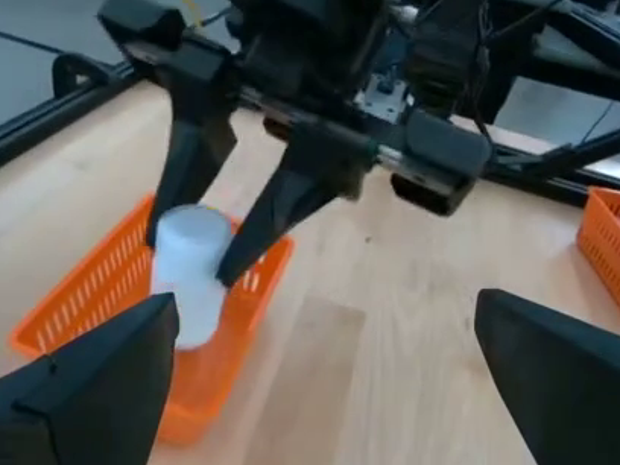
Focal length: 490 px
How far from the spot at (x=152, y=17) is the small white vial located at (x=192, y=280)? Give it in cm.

Somewhere around 11.8 cm.

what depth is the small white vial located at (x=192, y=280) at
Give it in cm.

It's about 20.6 cm away.

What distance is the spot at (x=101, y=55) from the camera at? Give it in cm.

Maybe 267.2 cm.

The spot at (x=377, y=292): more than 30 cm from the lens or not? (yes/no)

yes

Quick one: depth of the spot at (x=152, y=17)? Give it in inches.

Roughly 8.4 in from the viewpoint.

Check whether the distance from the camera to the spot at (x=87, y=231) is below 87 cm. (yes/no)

yes

